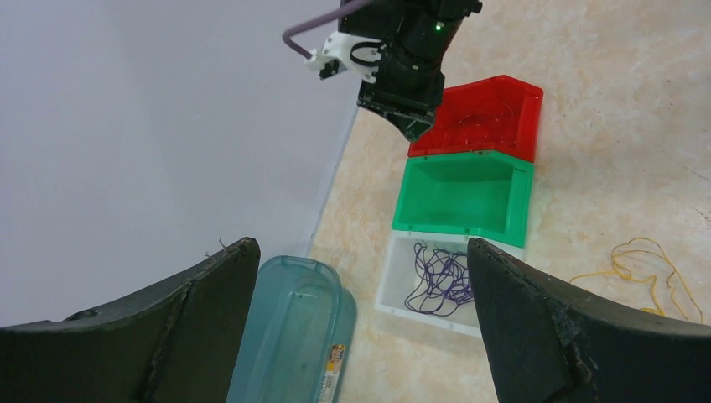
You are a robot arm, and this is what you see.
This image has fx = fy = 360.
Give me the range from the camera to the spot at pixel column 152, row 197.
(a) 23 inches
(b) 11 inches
a
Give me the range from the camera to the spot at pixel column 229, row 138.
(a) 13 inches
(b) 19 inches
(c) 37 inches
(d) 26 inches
d
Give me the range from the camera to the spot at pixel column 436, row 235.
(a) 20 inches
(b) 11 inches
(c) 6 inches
a
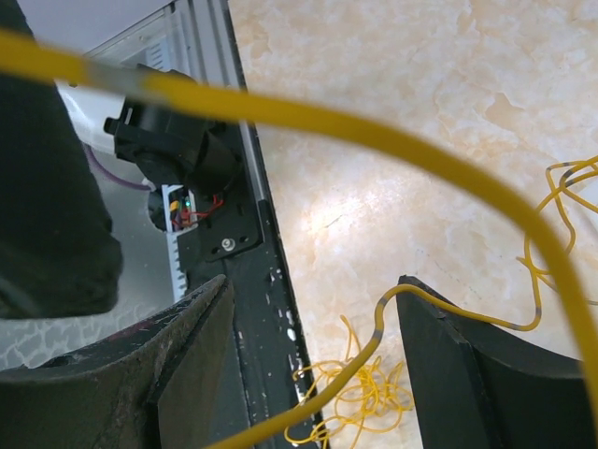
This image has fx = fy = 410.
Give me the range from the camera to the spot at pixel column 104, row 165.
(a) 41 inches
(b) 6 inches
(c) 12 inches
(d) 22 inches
d
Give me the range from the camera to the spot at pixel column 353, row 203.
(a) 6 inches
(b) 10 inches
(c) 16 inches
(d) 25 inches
c
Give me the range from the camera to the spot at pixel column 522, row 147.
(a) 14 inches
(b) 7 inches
a
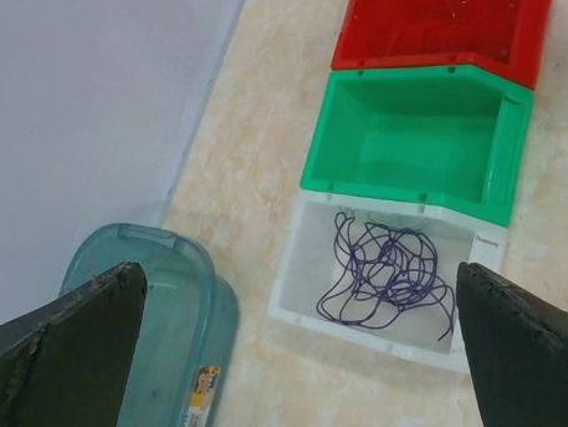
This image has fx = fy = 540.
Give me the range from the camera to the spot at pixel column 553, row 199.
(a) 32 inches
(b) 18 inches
b
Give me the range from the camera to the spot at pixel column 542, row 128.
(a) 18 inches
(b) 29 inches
a
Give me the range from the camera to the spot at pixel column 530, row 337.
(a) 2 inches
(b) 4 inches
b
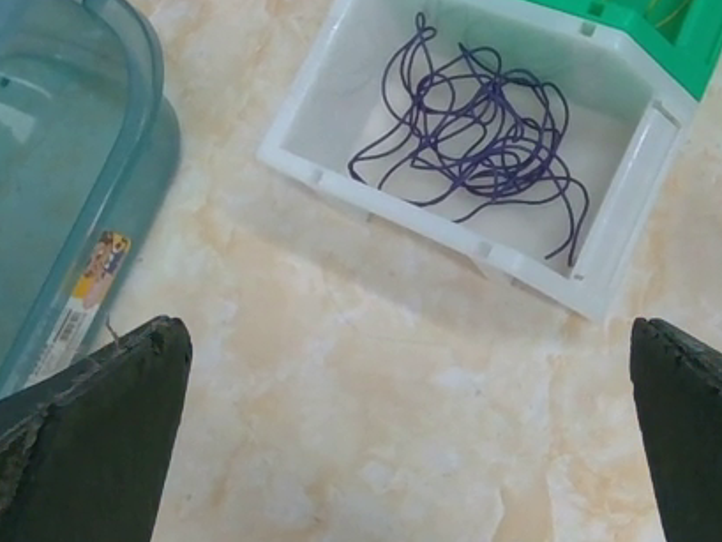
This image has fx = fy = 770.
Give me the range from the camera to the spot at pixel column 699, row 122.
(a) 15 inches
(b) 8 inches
a
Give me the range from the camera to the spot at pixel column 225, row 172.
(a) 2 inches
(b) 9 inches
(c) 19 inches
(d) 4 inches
c
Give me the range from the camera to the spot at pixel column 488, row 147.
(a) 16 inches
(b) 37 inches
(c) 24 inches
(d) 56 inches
a
